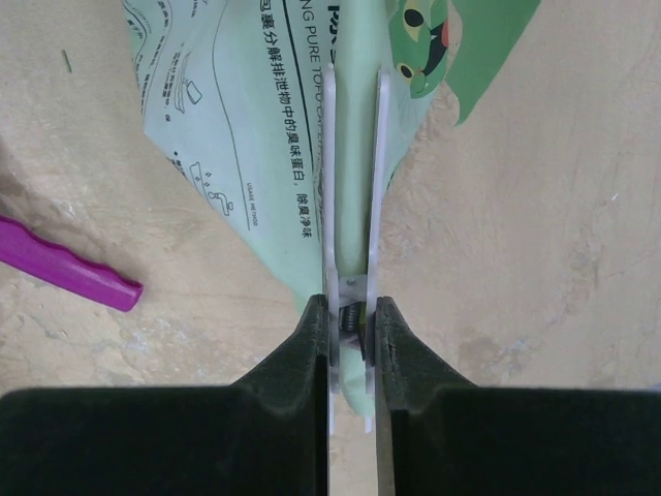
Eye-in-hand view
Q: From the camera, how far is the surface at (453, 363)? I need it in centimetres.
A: 44.3 centimetres
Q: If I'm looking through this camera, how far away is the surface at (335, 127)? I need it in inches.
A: 5.2 inches
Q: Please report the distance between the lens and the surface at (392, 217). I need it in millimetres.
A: 361 millimetres
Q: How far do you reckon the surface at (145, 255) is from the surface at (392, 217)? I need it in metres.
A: 0.189 metres
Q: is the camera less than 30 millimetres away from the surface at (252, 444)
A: No
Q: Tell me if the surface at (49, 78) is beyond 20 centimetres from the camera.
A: Yes
